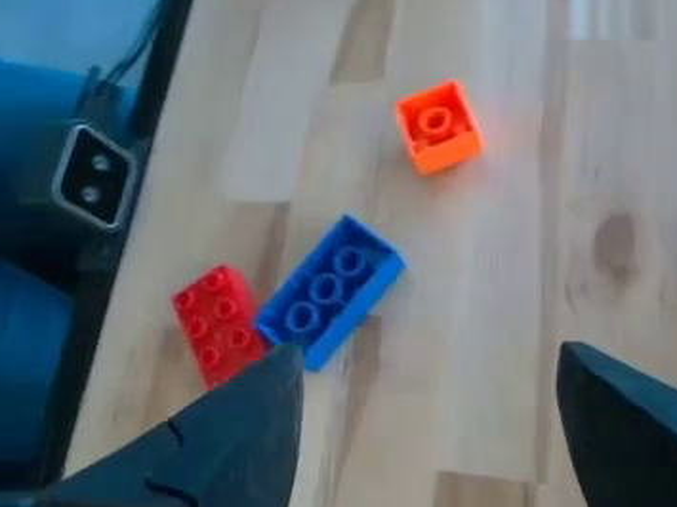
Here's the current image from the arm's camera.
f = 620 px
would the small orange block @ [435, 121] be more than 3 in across No
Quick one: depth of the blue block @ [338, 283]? 10.6 in
